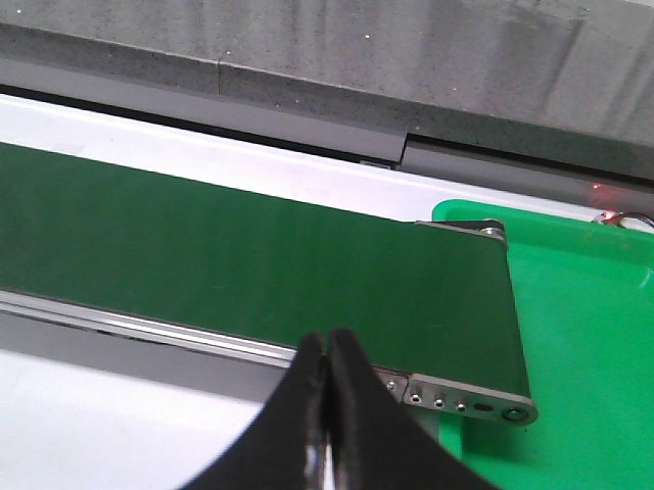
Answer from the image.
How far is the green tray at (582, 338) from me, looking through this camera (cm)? 43.6 centimeters, roughly.
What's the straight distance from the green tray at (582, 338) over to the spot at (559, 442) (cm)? 11.2 centimeters
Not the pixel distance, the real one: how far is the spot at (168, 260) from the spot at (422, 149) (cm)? Around 34.0 centimeters.
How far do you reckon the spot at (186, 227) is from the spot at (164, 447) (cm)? My estimate is 15.3 centimeters.
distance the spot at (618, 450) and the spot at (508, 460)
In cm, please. roughly 8.6 centimeters
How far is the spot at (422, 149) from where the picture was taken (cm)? Looks like 58.3 centimeters.
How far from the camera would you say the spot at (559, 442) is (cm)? Around 35.9 centimeters.
